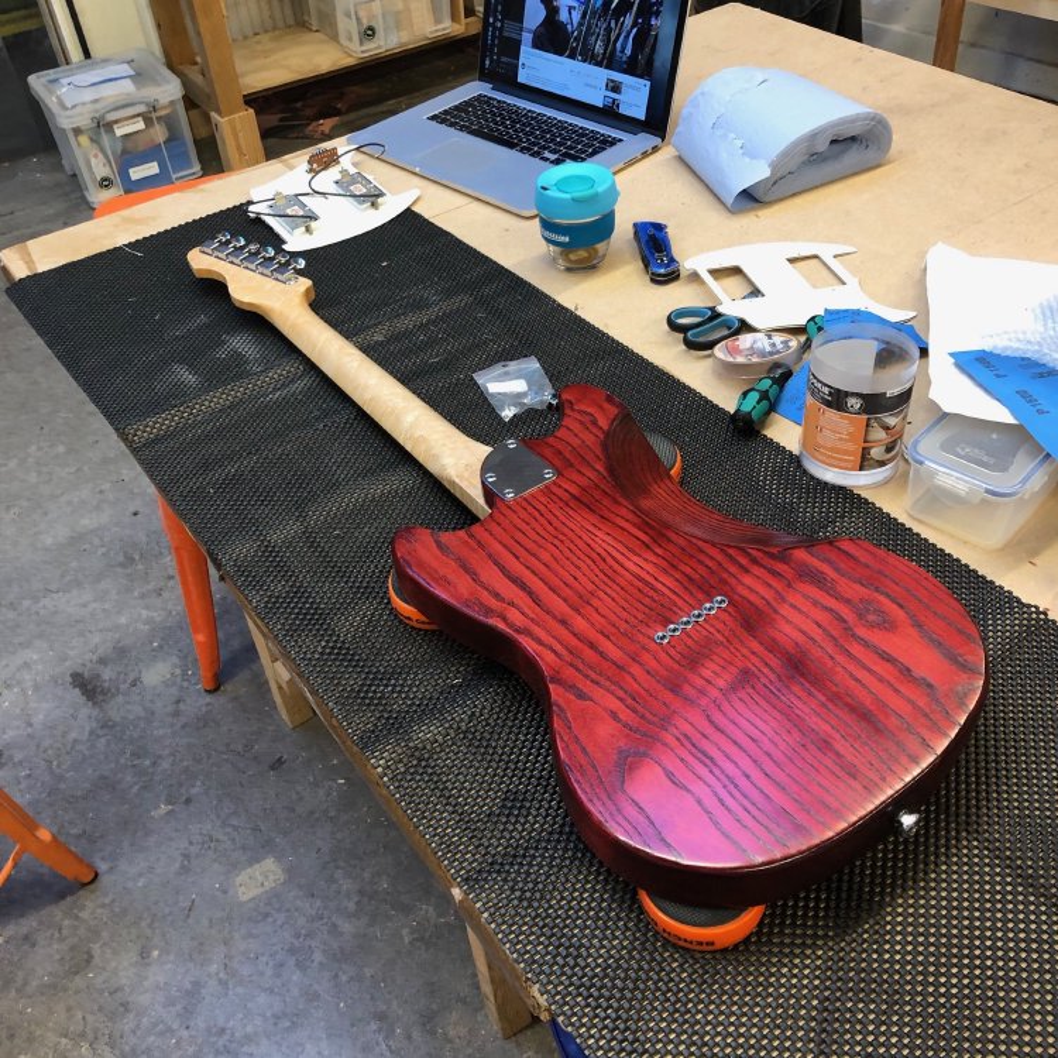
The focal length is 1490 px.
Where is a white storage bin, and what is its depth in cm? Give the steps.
Location: (119, 123)
Opposite edges: (44, 71), (193, 177)
Span in pixels = sqrt((193 - 44)^2 + (177 - 71)^2) = 183 px
Physical span: about 38.4 cm
Distance from the camera = focal length * physical span / span in pixels = 1490 * 38.4 / 183 = 312.7 cm
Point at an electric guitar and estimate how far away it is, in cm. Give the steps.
Location: (669, 638)
Opposite edges: (189, 260), (906, 818)
Span in pixels = sqrt((906 - 189)^2 + (818 - 260)^2) = 909 px
Physical span: about 79.2 cm
Distance from the camera = focal length * physical span / span in pixels = 1490 * 79.2 / 909 = 129.8 cm
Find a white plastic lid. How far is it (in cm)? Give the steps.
Location: (103, 88)
Opposite edges: (34, 95), (177, 76)
Span in pixels = sqrt((177 - 34)^2 + (95 - 76)^2) = 144 px
Physical span: about 29.6 cm
Distance from the camera = focal length * physical span / span in pixels = 1490 * 29.6 / 144 = 306.3 cm
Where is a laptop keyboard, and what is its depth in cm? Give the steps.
Location: (524, 130)
Opposite edges: (429, 114), (618, 143)
Span in pixels = sqrt((618 - 429)^2 + (143 - 114)^2) = 191 px
Physical span: about 25.8 cm
Distance from the camera = focal length * physical span / span in pixels = 1490 * 25.8 / 191 = 201.3 cm
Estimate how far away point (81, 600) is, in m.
2.32
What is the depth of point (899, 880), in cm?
126.1
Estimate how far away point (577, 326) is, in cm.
171.6
